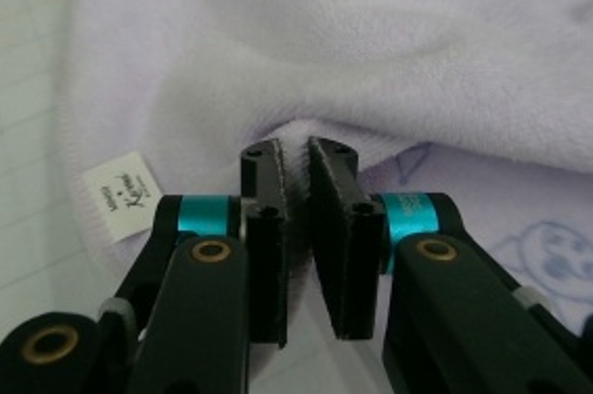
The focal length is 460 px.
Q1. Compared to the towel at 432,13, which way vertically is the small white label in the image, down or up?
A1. Down

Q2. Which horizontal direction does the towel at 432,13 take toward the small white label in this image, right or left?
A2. Left

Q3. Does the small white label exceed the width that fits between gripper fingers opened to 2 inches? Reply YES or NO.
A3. NO

